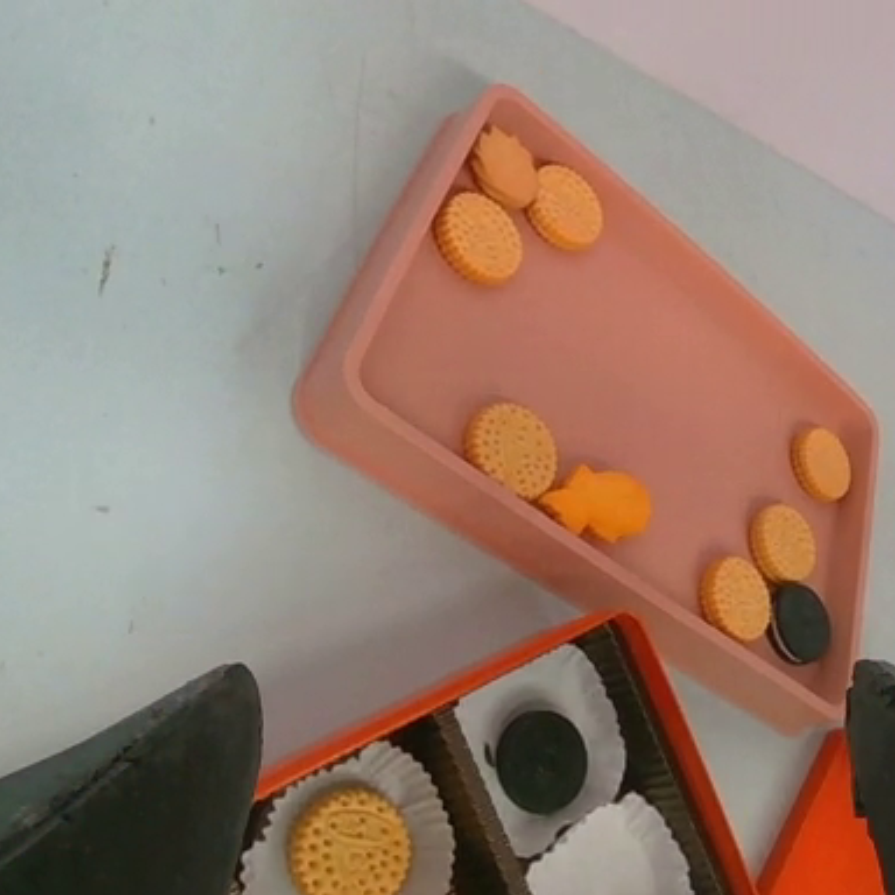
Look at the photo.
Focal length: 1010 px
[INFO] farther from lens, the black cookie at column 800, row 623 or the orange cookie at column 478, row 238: the black cookie
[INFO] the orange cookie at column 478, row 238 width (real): 5 centimetres
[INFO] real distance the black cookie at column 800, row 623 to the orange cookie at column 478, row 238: 28 centimetres
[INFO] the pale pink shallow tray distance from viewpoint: 56 centimetres
